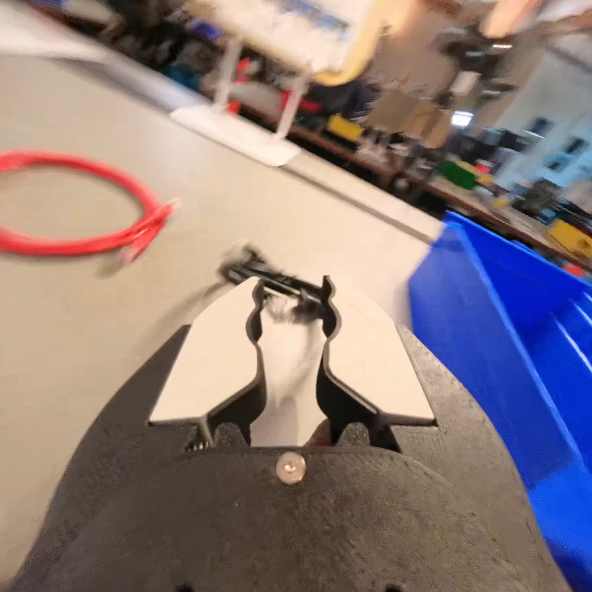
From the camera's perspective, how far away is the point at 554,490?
8.33 inches

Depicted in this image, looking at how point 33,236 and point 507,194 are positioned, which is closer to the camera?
point 33,236

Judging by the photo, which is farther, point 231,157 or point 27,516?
point 231,157

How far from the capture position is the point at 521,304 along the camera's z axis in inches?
13.84

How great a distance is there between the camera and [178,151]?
0.376 metres

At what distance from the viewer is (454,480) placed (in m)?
0.051

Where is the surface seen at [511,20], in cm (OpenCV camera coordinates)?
(356.9, -454.8, 410.5)

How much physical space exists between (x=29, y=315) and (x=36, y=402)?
6.0cm

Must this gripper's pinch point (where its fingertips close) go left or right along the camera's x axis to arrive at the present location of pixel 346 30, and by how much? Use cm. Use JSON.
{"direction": "right", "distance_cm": 8.8}

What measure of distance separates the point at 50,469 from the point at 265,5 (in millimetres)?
672

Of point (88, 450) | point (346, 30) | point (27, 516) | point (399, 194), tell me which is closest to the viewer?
point (88, 450)

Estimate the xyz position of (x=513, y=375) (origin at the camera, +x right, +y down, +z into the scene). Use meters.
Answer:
(0.126, 0.046, 0.144)

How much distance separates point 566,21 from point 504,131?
338.1cm

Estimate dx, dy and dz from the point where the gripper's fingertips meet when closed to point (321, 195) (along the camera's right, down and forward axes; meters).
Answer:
(0.049, -0.181, 0.324)

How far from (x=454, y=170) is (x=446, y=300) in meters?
2.113

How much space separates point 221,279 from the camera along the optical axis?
0.773ft

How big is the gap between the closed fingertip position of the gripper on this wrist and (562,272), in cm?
38.0

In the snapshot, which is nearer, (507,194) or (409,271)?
(409,271)

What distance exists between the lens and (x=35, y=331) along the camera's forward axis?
152mm

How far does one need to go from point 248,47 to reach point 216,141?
17.794ft

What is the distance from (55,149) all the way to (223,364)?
0.363m

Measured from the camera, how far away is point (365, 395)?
0.068 m

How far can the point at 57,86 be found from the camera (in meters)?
0.377

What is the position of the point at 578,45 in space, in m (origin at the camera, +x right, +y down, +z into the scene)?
(5.380, -4.765, 4.724)

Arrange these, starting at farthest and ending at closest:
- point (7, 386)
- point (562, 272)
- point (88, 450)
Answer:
1. point (562, 272)
2. point (7, 386)
3. point (88, 450)

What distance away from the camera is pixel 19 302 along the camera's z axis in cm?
16.0

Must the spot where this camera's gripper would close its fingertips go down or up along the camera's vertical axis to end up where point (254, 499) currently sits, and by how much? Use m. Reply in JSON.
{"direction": "down", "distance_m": 0.046}
